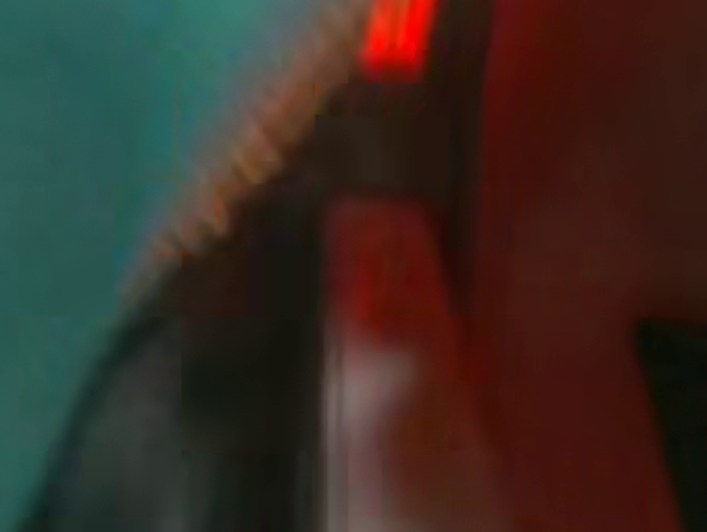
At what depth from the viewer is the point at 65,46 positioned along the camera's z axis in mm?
76

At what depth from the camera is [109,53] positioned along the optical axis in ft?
0.251

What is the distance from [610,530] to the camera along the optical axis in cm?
6.8

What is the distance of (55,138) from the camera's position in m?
0.060

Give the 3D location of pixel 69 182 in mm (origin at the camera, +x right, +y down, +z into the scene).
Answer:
(-20, -6, 58)

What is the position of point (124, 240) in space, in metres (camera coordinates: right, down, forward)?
(-0.017, -0.002, 0.059)

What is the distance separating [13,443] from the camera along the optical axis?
0.177 ft

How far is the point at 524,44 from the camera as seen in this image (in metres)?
0.085

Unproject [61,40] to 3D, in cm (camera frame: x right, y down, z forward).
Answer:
(-2.7, -2.1, 7.6)

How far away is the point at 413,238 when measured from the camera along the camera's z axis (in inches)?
3.19

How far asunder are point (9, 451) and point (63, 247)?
0.015 meters

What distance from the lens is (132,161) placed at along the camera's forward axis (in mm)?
57

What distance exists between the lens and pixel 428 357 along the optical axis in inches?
2.67
